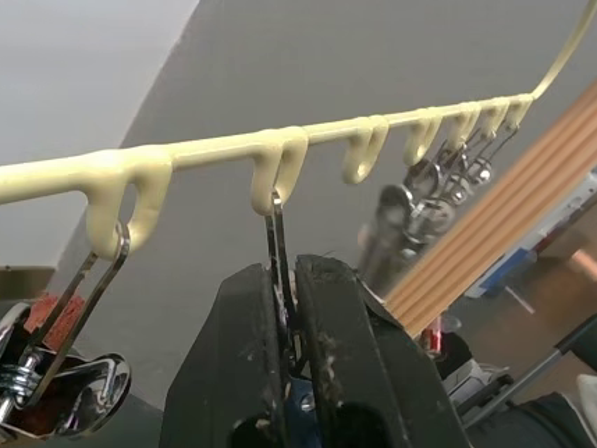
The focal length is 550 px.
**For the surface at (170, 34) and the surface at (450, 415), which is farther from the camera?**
the surface at (170, 34)

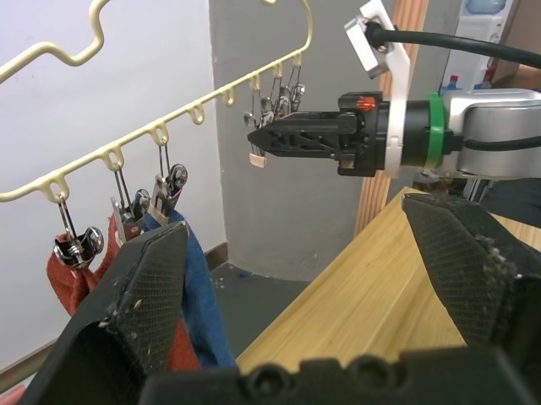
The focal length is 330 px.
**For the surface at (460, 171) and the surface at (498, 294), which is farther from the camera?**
the surface at (460, 171)

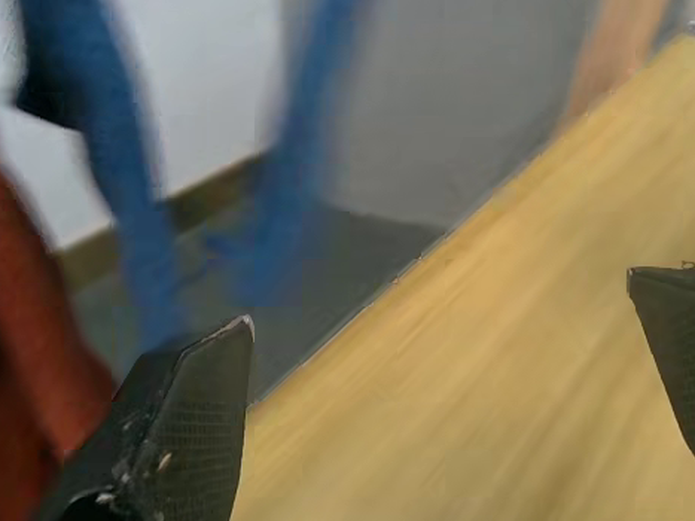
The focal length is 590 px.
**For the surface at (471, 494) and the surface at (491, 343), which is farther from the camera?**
the surface at (491, 343)

